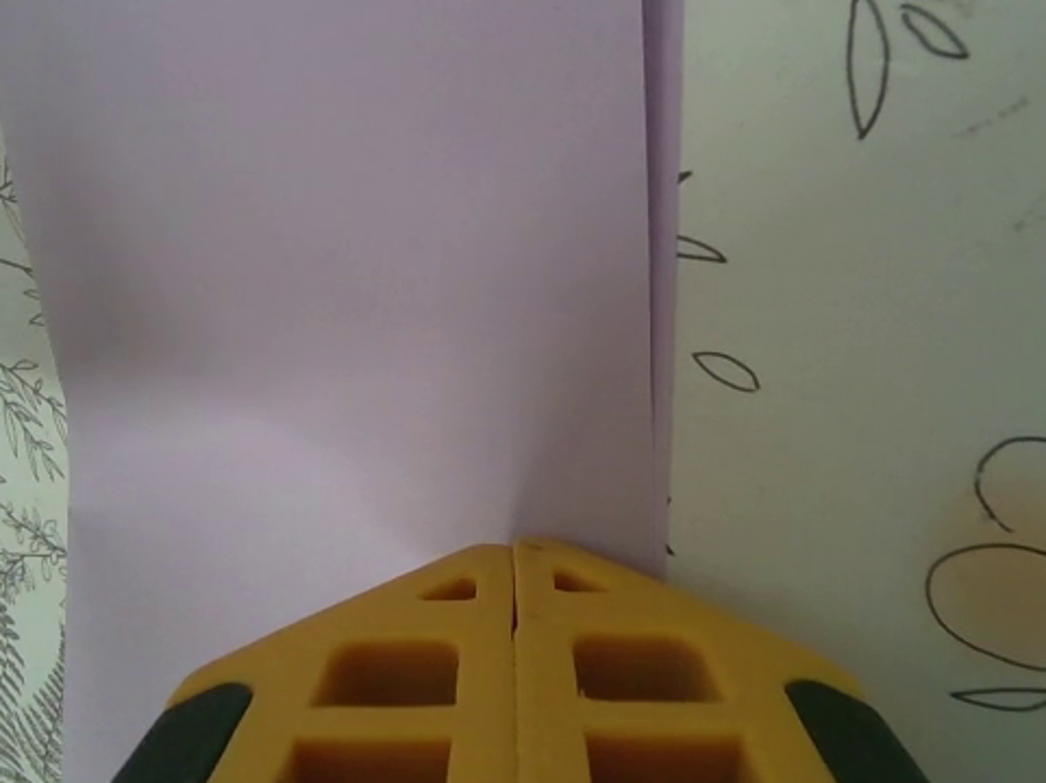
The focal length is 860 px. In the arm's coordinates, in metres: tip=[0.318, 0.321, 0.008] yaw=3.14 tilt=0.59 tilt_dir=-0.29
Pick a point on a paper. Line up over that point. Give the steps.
Paper: at (942, 249)
Where the gripper would land: (520, 585)
Error right in the image ~ 0.036 m
Error up in the image ~ 0.043 m
Image right, in the arm's axes = (cos(yaw), sin(yaw)) = (cos(3.14), sin(3.14)) = (-1.000, 0.002)
Image up, in the arm's axes = (-sin(yaw), cos(yaw)) = (-0.002, -1.000)
Move = error right * image right + error up * image up = 0.036 * (-1.000, 0.002) + 0.043 * (-0.002, -1.000) = (-0.036, -0.043) m
Target = tip + move = (0.318, 0.321) + (-0.036, -0.043) = (0.282, 0.278) m
Distance to move = sqrt((-0.036)**2 + (-0.043)**2) = 0.056 m
Lined up already (within 0.02 m)? 0.056 >= 0.02, so no
